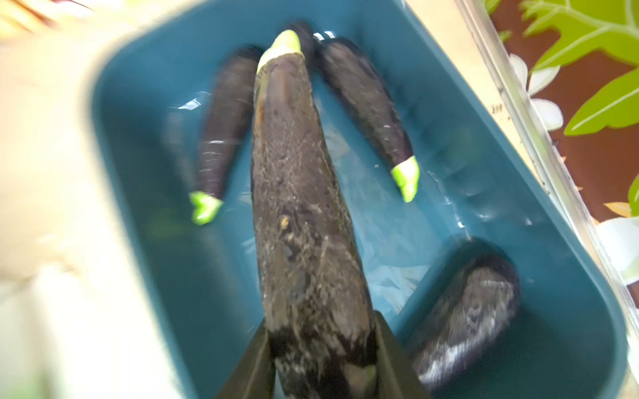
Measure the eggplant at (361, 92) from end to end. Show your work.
Actual size ~ 15.0 cm
Opposite edges: (326, 39), (418, 178)
Size in pixels = sqrt((418 - 326)**2 + (178 - 39)**2) = 167 px
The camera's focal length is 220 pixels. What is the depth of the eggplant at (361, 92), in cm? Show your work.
Depth = focal length * actual size / size in pixels = 220 * 15.0 / 167 = 19.8 cm
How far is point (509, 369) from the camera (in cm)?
15.4
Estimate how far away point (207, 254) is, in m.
0.192
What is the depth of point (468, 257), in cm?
19.0
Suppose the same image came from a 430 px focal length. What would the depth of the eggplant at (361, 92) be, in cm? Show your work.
Depth = focal length * actual size / size in pixels = 430 * 15.0 / 167 = 38.6 cm
